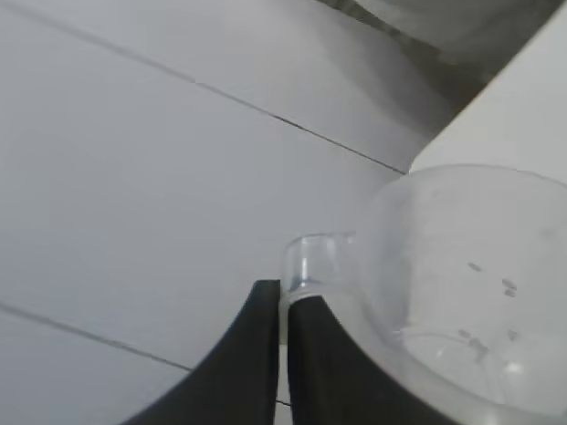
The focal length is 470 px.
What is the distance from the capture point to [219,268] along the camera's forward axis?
52.9 cm

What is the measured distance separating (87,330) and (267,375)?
1.351ft

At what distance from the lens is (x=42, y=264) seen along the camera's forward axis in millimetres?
452

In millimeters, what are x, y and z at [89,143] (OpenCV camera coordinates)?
(-215, -77, 529)

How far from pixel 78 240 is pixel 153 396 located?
0.554ft

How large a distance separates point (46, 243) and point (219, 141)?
23.8 centimetres

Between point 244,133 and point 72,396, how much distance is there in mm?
362

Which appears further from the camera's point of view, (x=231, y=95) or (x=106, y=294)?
(x=231, y=95)

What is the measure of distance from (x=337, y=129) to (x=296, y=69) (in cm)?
11.7

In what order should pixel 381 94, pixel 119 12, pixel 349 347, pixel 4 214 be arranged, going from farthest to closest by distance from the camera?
pixel 381 94 → pixel 119 12 → pixel 4 214 → pixel 349 347

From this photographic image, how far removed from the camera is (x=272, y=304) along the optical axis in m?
0.104

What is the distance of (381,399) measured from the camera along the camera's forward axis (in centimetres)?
7.0

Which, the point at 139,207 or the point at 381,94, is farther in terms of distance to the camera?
the point at 381,94

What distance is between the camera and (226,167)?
592mm

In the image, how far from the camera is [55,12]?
1.931 ft

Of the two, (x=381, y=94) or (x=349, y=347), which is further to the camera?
(x=381, y=94)

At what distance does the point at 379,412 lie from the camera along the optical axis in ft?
0.216

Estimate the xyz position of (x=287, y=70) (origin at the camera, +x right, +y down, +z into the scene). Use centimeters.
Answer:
(0.6, -21.7, 71.8)

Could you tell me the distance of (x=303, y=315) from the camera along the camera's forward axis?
9.9 cm

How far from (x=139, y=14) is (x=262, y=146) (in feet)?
0.815

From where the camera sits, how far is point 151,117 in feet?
1.892

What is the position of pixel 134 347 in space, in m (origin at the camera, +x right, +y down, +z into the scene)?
(-0.142, 0.129, 0.456)

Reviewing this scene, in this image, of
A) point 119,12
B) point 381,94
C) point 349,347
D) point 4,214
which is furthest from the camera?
point 381,94
